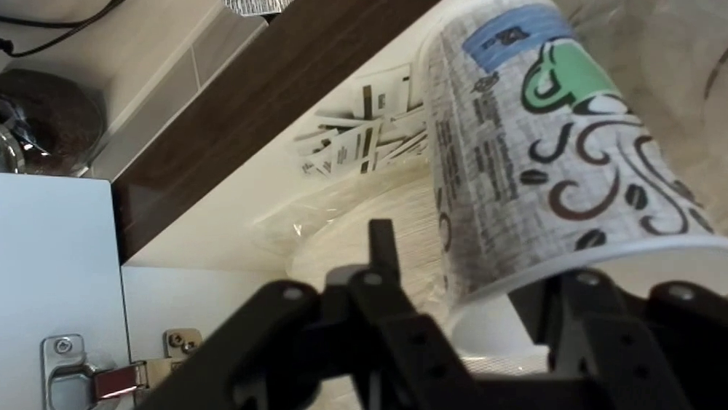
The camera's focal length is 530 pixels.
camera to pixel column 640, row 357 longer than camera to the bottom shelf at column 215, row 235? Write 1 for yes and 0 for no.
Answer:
0
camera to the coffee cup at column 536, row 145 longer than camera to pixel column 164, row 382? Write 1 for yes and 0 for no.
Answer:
1
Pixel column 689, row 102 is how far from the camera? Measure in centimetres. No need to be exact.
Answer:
approx. 24 cm
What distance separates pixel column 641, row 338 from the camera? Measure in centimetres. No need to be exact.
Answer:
approx. 10 cm
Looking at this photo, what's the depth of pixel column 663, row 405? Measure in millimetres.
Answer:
approx. 79 mm
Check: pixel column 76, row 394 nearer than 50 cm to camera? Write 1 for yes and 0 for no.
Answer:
1
